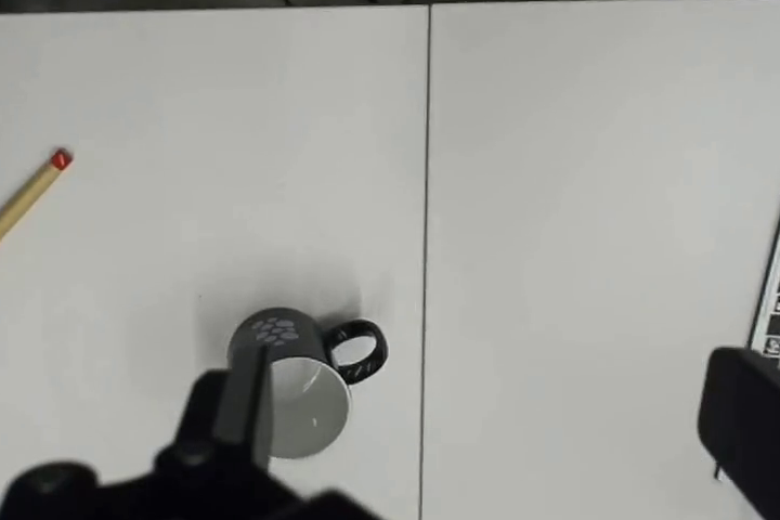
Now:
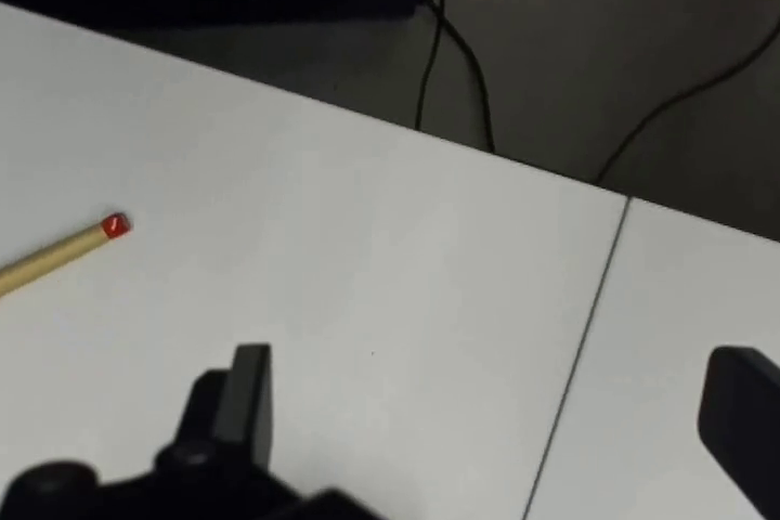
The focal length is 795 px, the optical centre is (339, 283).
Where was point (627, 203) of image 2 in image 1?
[429, 11]
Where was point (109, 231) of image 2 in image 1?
[59, 165]
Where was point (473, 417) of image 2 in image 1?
[371, 210]
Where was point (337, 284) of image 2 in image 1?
[241, 148]
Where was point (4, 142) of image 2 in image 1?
out of view
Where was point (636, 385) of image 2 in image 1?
[477, 148]
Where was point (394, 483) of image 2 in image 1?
[331, 274]
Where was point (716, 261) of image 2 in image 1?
[509, 39]
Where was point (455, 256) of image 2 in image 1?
[320, 98]
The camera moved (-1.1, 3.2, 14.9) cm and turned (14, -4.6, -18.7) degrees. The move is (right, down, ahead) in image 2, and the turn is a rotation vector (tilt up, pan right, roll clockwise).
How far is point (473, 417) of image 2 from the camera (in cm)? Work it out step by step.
Same point in image 1: (371, 210)
Lens distortion: small
Without the rotation = (371, 210) rotated by (-14, 4.6, 18.7) degrees = (425, 427)
Shift in x = 425 - 473 = -48 px
Pixels from centre = 425 - 339 = 86 px
Depth = (focal length * move right - pixels from centre * move ahead) / shift = (795 * (-1.1) - 86 * 14.9) / (-48) = (-874.5 - 1281.4) / (-48) = -2155.9 / (-48) = 44.9 cm
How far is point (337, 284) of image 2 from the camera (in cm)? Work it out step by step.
Same point in image 1: (241, 148)
Lens distortion: small
Without the rotation = (241, 148) rotated by (-14, 4.6, 18.7) degrees = (322, 327)
Shift in y = 327 - 284 = 43 px
Pixels from centre = 327 - 283 = 44 px
Depth = (focal length * move down - pixels from centre * move ahead) / shift = (795 * 3.2 - 44 * 14.9) / 43 = (2544 - 655.6) / 43 = 1888.4 / 43 = 43.9 cm
